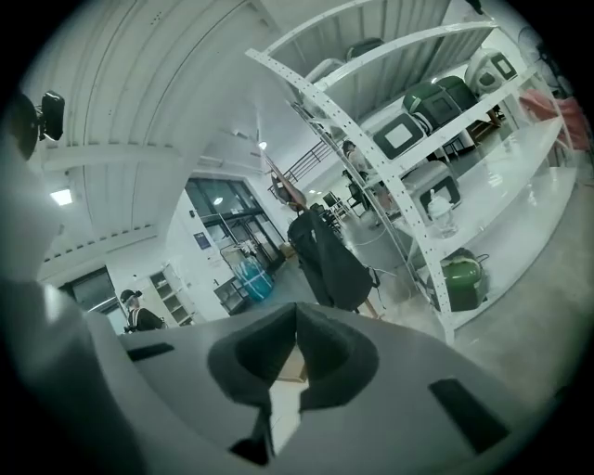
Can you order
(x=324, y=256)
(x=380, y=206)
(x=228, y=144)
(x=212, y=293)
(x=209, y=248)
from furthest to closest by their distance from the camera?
(x=228, y=144) → (x=209, y=248) → (x=212, y=293) → (x=380, y=206) → (x=324, y=256)

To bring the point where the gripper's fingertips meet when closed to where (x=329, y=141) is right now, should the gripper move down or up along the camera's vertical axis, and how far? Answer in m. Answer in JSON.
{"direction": "up", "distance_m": 0.754}

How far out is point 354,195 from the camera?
3711mm

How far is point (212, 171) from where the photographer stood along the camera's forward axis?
184.55 inches

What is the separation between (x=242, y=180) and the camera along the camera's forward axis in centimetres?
636.1

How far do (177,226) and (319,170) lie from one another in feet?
18.362

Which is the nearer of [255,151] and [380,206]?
[380,206]

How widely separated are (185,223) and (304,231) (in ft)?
11.536

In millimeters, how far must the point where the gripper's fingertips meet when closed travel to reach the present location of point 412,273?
1293

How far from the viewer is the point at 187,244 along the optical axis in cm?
272.8

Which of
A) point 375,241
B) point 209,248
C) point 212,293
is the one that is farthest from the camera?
point 209,248

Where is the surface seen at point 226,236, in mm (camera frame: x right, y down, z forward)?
(-2221, 35, 4285)

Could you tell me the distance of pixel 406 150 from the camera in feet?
1.560

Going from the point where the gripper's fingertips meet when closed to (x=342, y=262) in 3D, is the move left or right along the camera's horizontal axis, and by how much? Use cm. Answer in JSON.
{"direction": "right", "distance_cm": 21.8}

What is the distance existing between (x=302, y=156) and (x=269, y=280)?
552.4 cm

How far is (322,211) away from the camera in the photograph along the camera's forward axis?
13.983ft

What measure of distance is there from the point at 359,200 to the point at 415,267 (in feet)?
10.140

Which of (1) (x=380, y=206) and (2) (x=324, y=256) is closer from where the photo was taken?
(2) (x=324, y=256)

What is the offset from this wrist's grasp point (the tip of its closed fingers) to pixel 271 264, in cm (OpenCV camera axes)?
(-86.1, 102.7, 485.9)

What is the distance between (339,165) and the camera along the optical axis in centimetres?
542.6

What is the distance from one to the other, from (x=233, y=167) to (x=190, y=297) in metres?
5.407

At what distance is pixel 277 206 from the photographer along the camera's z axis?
22.213ft

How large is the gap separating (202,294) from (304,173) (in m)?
5.918

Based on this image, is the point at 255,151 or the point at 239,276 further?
the point at 255,151

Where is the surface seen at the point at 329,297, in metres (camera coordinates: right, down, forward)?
(0.177, 0.320, 0.674)

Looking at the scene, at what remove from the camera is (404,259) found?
0.946 meters

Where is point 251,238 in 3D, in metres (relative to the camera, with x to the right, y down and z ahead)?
(-1.620, 0.140, 4.981)
